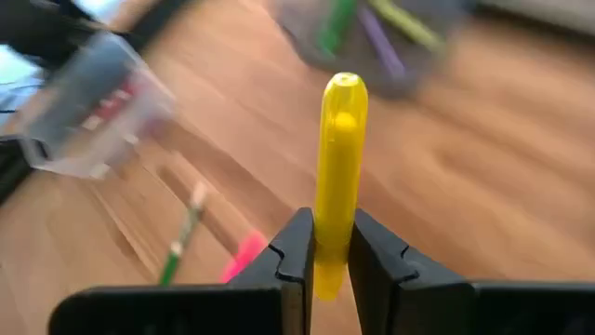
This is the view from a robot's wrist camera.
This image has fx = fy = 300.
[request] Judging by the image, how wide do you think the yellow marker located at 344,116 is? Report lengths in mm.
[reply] 11 millimeters.
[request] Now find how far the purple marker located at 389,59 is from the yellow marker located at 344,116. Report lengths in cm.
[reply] 32.4 centimeters.
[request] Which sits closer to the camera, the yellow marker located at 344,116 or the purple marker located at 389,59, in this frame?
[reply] The yellow marker.
